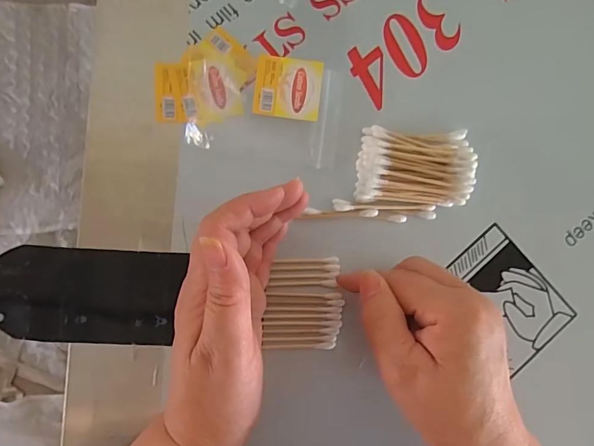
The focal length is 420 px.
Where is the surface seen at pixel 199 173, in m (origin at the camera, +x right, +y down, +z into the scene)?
(-0.065, -0.032, 0.282)

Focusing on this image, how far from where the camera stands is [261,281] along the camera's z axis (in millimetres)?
264

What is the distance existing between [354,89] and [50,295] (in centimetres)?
24.3

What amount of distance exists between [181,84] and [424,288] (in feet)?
0.668

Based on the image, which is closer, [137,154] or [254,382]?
[254,382]

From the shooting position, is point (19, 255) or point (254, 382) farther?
point (19, 255)

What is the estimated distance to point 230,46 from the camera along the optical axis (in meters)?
0.293

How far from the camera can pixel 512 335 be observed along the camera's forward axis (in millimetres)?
294

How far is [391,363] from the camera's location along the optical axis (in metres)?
0.218

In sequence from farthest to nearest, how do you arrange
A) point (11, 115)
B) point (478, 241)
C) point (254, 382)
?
point (11, 115)
point (478, 241)
point (254, 382)

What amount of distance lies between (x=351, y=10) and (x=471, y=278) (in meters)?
0.206

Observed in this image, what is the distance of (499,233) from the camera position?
298 mm

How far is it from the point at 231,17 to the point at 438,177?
0.585ft

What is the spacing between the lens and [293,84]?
284 millimetres

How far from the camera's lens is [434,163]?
0.283m

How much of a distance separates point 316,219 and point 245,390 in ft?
0.417

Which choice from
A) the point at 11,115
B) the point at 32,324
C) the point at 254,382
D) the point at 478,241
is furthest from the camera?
the point at 11,115

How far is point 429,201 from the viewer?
289 millimetres

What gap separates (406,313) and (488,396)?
0.057m

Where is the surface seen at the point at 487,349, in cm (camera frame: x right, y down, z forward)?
(9.8, 6.5, 21.4)

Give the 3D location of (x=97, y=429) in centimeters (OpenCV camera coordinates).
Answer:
(-12.7, 13.1, 26.3)

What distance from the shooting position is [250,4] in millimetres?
298

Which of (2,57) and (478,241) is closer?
(478,241)
